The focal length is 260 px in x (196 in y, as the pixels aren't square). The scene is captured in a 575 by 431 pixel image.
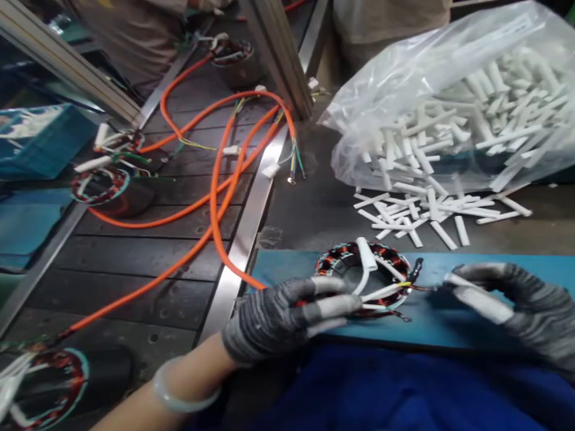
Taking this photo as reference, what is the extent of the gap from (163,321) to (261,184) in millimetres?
371

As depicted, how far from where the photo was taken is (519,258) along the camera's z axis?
313 millimetres

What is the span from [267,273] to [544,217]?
1.434 feet

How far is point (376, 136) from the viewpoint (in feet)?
1.041

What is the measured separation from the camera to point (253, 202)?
522 millimetres

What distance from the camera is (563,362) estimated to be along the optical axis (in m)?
0.149

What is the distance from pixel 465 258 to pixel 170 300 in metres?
0.487

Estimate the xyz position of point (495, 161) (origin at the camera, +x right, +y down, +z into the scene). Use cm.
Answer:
(27.9, -9.7, 32.4)

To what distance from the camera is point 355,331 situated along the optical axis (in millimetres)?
325

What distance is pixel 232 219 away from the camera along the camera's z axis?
51.7cm

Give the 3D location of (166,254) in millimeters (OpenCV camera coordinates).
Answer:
(-231, 102, 521)

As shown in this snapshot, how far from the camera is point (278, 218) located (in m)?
0.476

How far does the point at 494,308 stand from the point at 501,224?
0.245 meters

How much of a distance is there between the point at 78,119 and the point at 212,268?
752 mm

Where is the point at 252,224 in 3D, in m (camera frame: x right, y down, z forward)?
(-0.063, 0.024, 0.490)

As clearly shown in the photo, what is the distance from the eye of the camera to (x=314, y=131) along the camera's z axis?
0.583 meters

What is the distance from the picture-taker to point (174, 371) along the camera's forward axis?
0.892 ft
